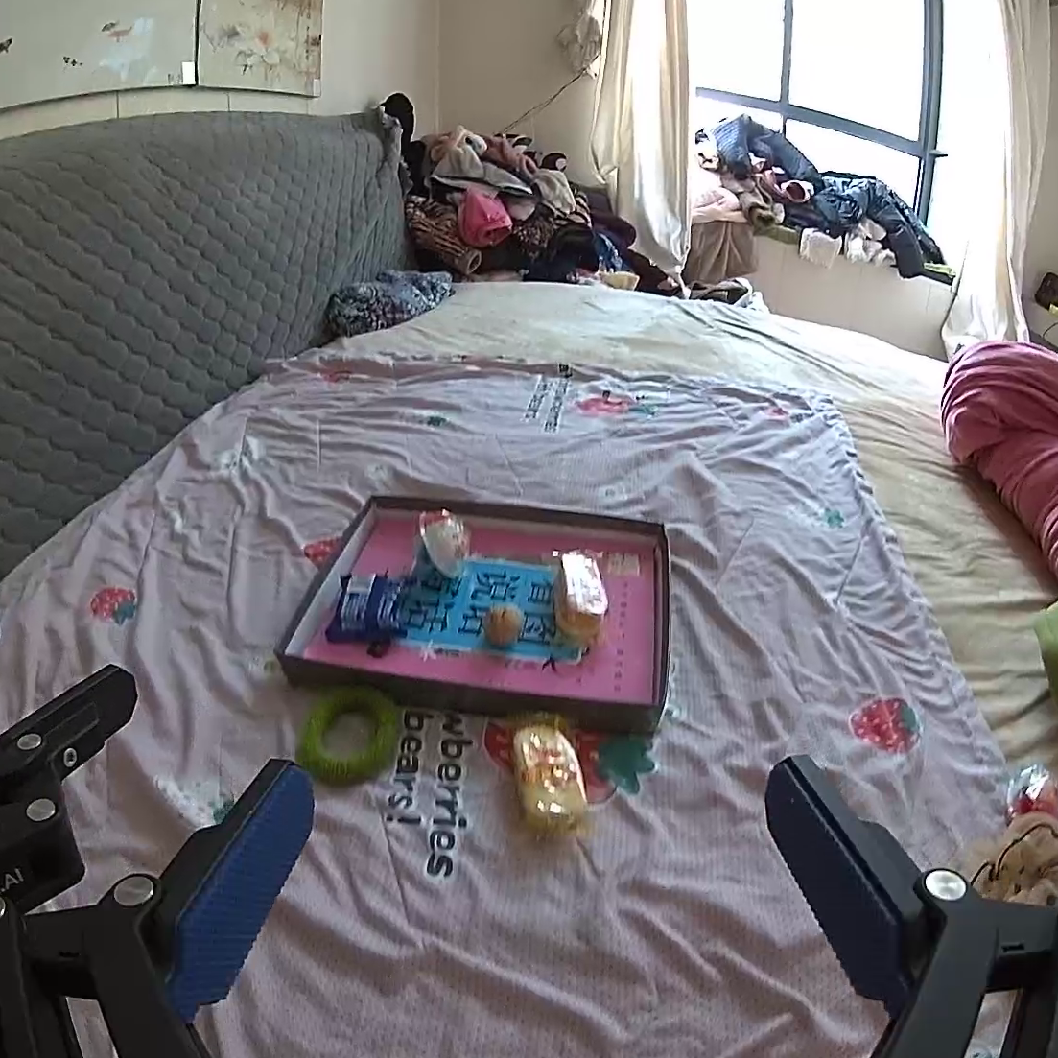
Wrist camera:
Which half, bottom or top, does the blue packet at column 366, row 607 occupy after the frame is given a three-quarter turn clockwise?
Answer:
bottom
In image coordinates where x increases rightward, what sign, positive or negative, does the horizontal displacement from the blue packet at column 366, row 607 to the wrapped cake at column 581, row 589 have?
Answer:
positive
